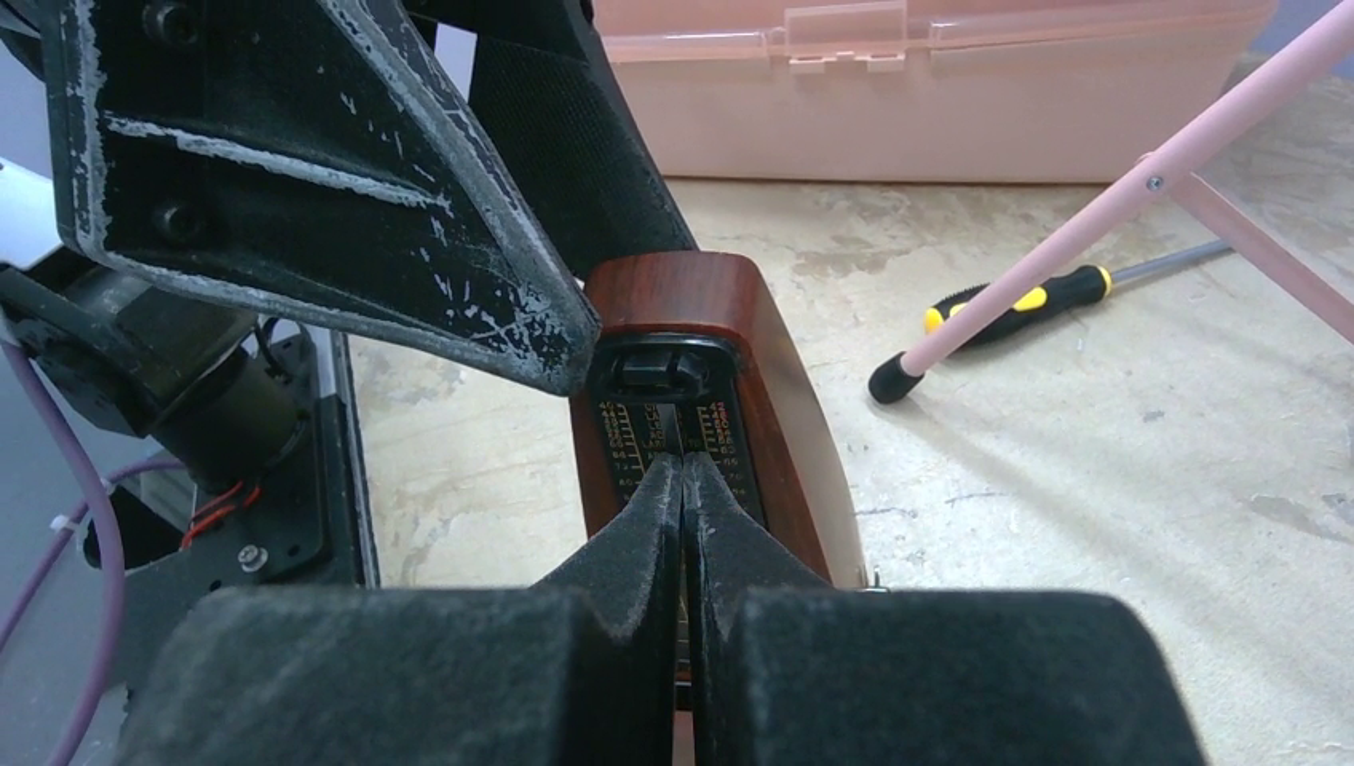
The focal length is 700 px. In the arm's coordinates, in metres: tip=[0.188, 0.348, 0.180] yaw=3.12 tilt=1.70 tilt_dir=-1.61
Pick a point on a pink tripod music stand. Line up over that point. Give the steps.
Pink tripod music stand: at (1163, 176)
Spot straight below the gripper: (682, 465)
Gap right in the image: about 0.162 m
Gap up in the image: about 0.125 m
Image right, in the arm's axes = (cos(yaw), sin(yaw)) = (cos(3.12), sin(3.12)) = (-1.000, 0.022)
Image up, in the arm's axes = (-sin(yaw), cos(yaw)) = (-0.022, -1.000)
Move = gap right * image right + gap up * image up = 0.162 * (-1.000, 0.022) + 0.125 * (-0.022, -1.000) = (-0.165, -0.121) m
New position = tip + move = (0.188, 0.348) + (-0.165, -0.121) = (0.023, 0.227) m
Distance to move = sqrt((-0.165)^2 + (-0.121)^2) = 0.205 m
Already lined up (within 0.02 m)? 0.205 >= 0.02, so no
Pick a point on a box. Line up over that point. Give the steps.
Box: at (971, 91)
Spot straight below the gripper: (682, 465)
Gap right in the image: about 0.157 m
Gap up in the image: about 0.317 m
Image right, in the arm's axes = (cos(yaw), sin(yaw)) = (cos(3.12), sin(3.12)) = (-1.000, 0.022)
Image up, in the arm's axes = (-sin(yaw), cos(yaw)) = (-0.022, -1.000)
Move = gap right * image right + gap up * image up = 0.157 * (-1.000, 0.022) + 0.317 * (-0.022, -1.000) = (-0.164, -0.314) m
New position = tip + move = (0.188, 0.348) + (-0.164, -0.314) = (0.024, 0.034) m
Distance to move = sqrt((-0.164)^2 + (-0.314)^2) = 0.354 m
Already lined up (within 0.02 m)? 0.354 >= 0.02, so no
